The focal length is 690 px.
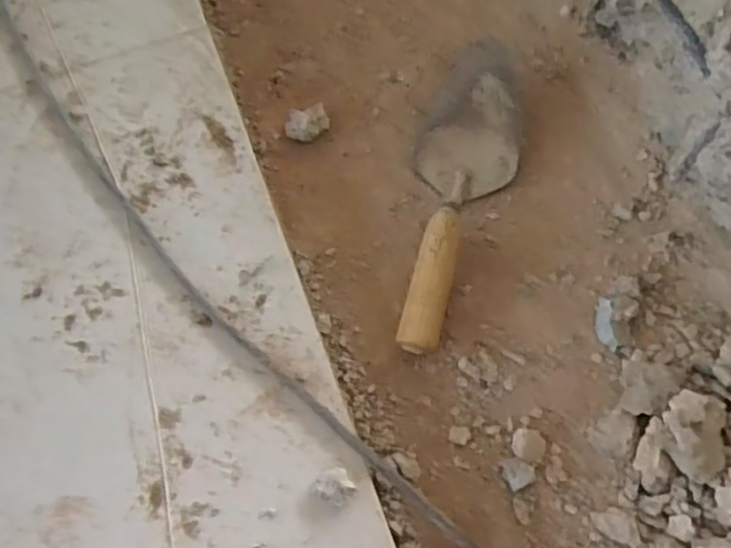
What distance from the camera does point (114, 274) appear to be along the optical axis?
59.3cm

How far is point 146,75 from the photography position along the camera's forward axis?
676 mm

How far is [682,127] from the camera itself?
59.5 centimetres

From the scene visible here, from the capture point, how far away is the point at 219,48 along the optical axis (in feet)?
2.349

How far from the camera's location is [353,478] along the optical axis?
0.512m

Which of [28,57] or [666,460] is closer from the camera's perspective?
[666,460]

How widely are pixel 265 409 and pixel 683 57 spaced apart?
44.1 centimetres

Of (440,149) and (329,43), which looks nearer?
(440,149)

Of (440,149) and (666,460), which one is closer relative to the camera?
(666,460)

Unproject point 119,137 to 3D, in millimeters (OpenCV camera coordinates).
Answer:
(-229, -128, 646)

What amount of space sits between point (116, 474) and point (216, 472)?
0.256ft

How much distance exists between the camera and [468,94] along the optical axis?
642 mm

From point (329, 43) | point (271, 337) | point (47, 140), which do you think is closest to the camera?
point (271, 337)

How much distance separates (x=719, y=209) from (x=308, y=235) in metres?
0.353

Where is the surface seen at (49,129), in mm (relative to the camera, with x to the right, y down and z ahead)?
(-295, -135, 647)

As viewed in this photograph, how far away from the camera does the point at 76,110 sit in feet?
2.150

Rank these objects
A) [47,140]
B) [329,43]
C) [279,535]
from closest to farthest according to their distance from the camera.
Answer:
1. [279,535]
2. [47,140]
3. [329,43]

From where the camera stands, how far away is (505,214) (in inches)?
24.72

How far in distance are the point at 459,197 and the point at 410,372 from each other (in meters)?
0.167

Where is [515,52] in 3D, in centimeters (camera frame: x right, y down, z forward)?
(15.2, -22.4, 70.2)

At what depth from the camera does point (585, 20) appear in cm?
67.5

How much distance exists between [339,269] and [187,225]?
0.138m

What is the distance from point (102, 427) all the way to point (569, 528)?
0.367 meters
